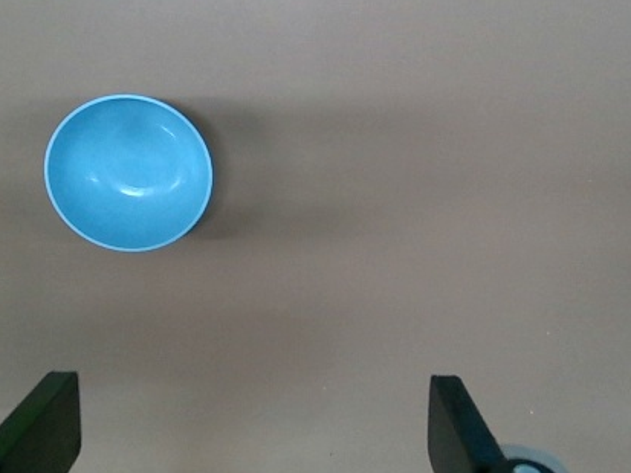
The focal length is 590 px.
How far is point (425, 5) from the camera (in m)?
0.521
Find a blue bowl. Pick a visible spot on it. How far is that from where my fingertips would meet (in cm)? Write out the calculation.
Where the fingertips would meet: at (257, 387), depth ≈ 16.4 cm
Blue bowl: at (129, 164), depth ≈ 52.7 cm
Forward = object depth − fingertip depth = 52.7 − 16.4 = 36.3 cm
Right of the fingertips ≈ -13.7 cm
Down from the fingertips ≈ -6.2 cm
Straight-line distance = √(forward² + right² + down²) = √(36.3² + (-13.7)² + (-6.2)²) = 39.3 cm
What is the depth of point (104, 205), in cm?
51.9
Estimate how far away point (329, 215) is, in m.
0.566
